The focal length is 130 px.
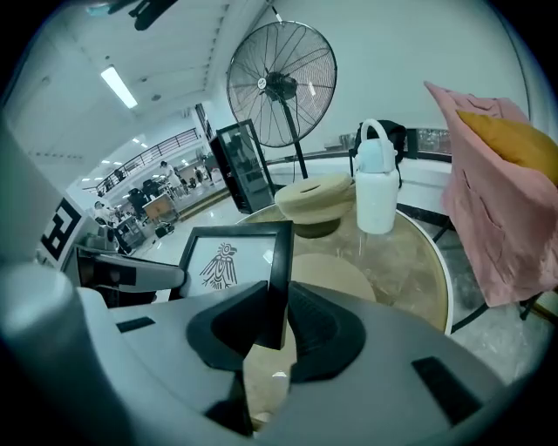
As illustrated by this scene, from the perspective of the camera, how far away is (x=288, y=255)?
116 millimetres

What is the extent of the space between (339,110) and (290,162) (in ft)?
3.589

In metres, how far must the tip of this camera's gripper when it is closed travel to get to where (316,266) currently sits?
0.459

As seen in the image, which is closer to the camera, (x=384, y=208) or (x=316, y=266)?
(x=384, y=208)

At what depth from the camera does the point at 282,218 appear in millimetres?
478

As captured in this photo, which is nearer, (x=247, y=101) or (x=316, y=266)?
(x=316, y=266)

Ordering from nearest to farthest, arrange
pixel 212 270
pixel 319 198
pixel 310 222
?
pixel 212 270
pixel 319 198
pixel 310 222

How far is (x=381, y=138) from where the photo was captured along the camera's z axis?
0.154 m

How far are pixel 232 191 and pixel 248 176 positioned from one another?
47.3 cm

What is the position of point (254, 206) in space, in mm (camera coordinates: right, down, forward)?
(-309, -156, 1605)

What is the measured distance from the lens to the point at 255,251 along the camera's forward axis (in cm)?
12.5

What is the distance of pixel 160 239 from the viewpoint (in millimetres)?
2196

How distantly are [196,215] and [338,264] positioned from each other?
302.5 centimetres

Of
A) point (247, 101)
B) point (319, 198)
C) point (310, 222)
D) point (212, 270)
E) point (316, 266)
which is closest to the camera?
point (212, 270)

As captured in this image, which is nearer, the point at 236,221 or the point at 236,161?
the point at 236,161

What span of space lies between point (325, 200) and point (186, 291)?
12.25 inches

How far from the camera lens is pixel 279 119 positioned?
728mm

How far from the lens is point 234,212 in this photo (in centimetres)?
207.5

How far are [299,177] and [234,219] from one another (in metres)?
1.088

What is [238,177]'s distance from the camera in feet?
4.593

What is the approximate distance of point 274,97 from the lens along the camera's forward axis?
0.637 m

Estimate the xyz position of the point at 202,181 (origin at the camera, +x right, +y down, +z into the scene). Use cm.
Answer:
(-260.5, -126.4, 404.8)

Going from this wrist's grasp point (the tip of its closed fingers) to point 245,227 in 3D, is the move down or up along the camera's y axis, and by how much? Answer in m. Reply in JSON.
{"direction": "up", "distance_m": 0.043}

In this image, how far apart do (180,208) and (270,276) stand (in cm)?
389.3

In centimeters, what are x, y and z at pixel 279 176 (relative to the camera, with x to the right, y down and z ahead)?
(0.3, -67.1, 203.3)

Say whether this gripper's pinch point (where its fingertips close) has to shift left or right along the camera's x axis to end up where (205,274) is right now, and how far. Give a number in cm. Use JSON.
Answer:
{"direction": "left", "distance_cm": 7.7}

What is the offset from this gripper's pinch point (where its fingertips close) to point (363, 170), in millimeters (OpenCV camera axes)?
(156, -139, 97)
